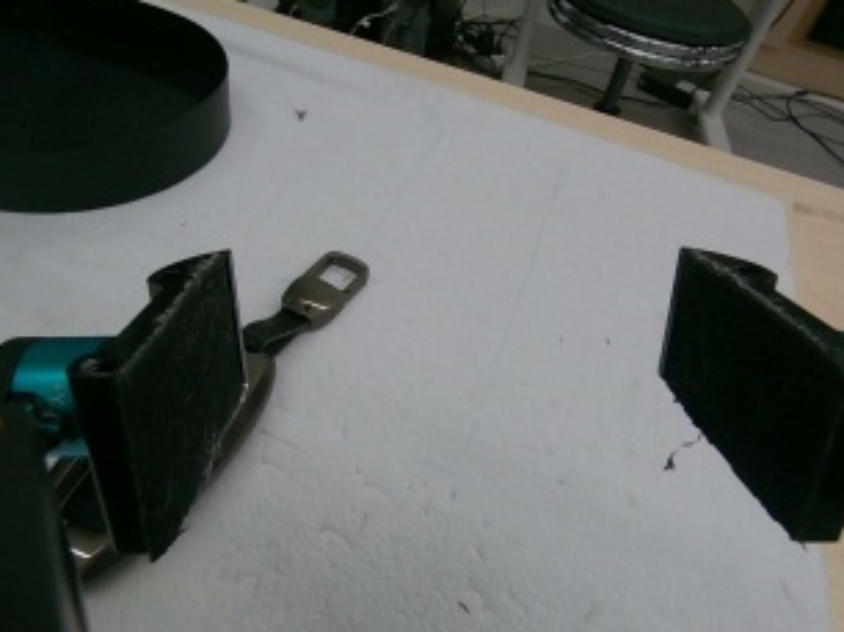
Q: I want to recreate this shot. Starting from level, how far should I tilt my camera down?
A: 46 degrees
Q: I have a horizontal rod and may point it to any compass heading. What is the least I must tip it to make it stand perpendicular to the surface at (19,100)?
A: 90 degrees
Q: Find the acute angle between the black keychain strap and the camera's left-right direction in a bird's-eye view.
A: 64 degrees
